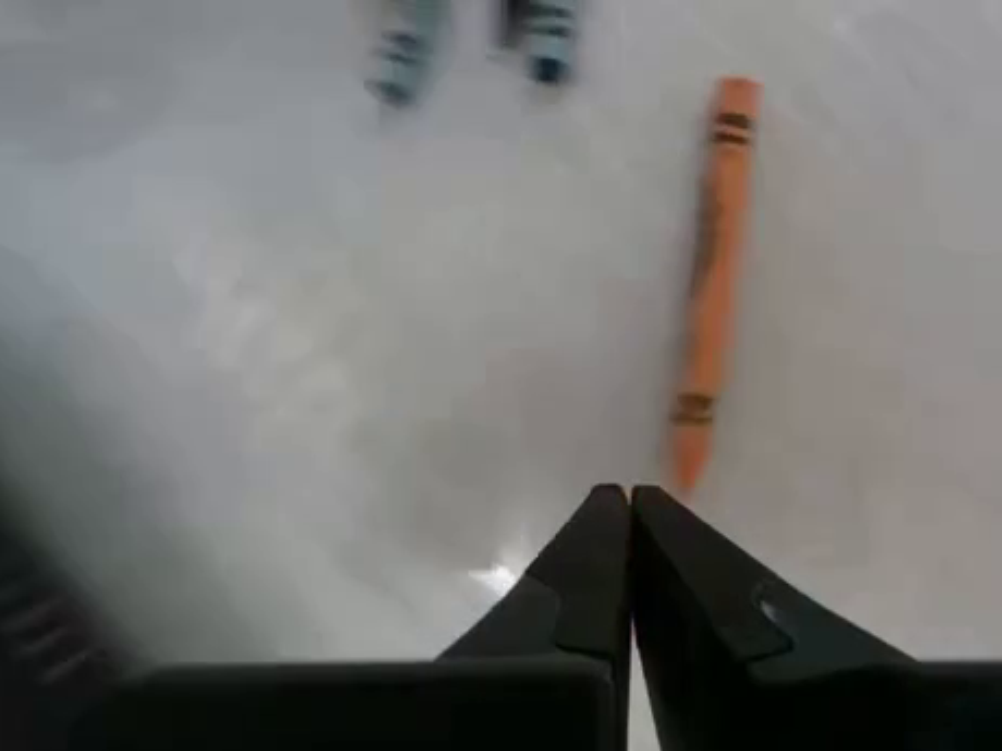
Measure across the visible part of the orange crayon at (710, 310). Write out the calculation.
Physical size ≈ 9.2 cm
Edges: (686, 491), (741, 79)
Apparent size = √((741 - 686)² + (491 - 79)²) = 416 px
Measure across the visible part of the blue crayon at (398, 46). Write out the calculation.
Physical size ≈ 1.2 cm
Edges: (379, 41), (432, 56)
Apparent size = √((432 - 379)² + (56 - 41)²) = 55 px
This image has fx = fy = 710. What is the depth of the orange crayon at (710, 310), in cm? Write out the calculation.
Depth = focal length × physical size / apparent size = 710 × 9.2 / 416 = 15.7 cm
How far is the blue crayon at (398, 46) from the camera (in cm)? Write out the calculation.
Depth = focal length × physical size / apparent size = 710 × 1.2 / 55 = 15.5 cm
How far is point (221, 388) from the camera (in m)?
0.167
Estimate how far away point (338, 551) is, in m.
0.166
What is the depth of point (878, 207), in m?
0.154
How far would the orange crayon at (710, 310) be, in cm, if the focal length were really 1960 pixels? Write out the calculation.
Depth = focal length × physical size / apparent size = 1960 × 9.2 / 416 = 43.3 cm
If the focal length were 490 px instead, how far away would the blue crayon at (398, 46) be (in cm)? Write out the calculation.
Depth = focal length × physical size / apparent size = 490 × 1.2 / 55 = 10.7 cm
